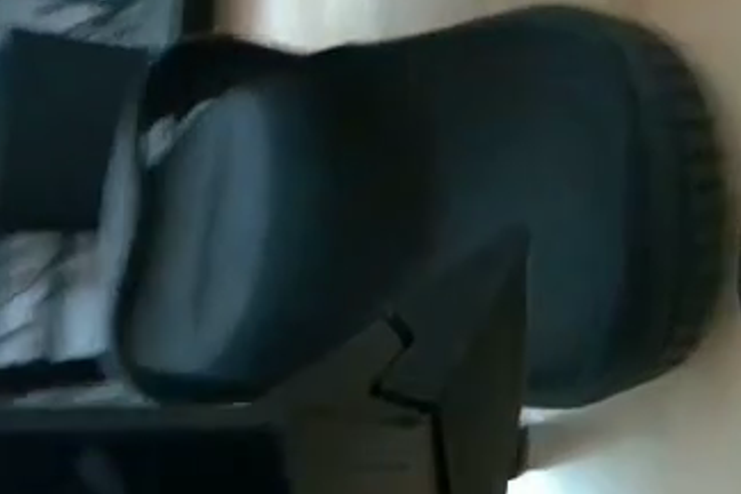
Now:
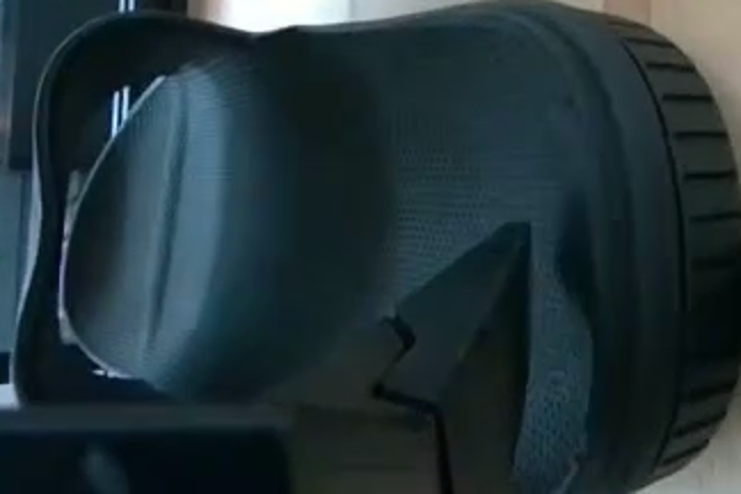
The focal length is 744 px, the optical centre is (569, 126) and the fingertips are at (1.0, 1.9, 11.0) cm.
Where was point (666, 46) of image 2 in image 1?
[667, 44]
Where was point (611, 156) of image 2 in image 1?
[635, 144]
